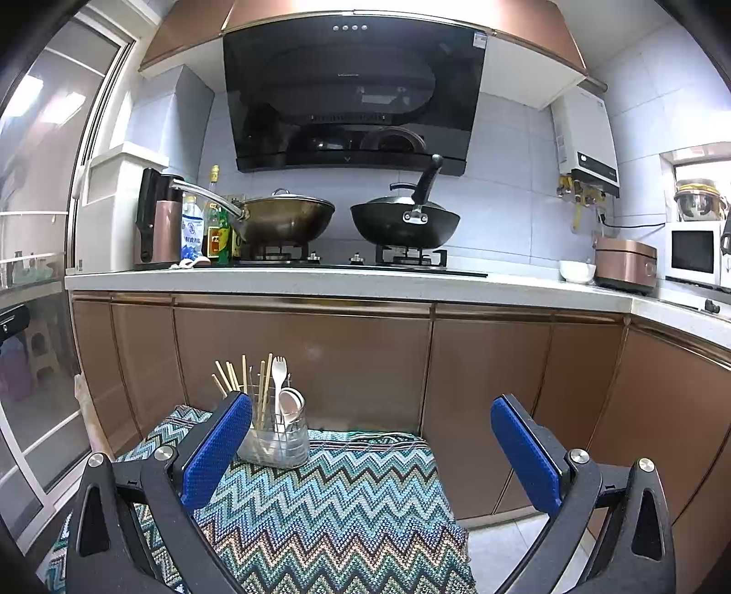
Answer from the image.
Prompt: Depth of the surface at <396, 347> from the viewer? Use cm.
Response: 54.1

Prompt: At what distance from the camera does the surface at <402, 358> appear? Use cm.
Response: 54.6

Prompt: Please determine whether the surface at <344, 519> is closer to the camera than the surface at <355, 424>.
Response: Yes

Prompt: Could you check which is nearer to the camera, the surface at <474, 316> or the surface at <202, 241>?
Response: surface at <474, 316>

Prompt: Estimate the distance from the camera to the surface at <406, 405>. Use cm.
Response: 57.0

